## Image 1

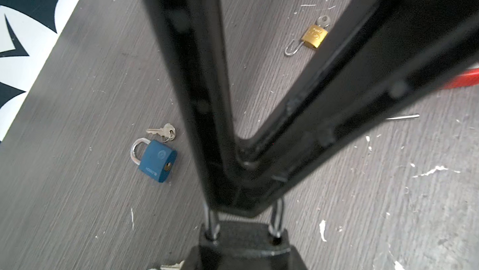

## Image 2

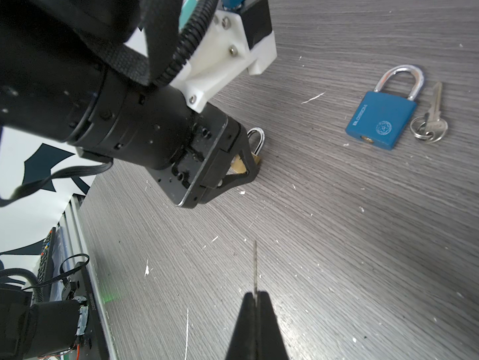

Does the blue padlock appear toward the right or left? right
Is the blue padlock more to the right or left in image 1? left
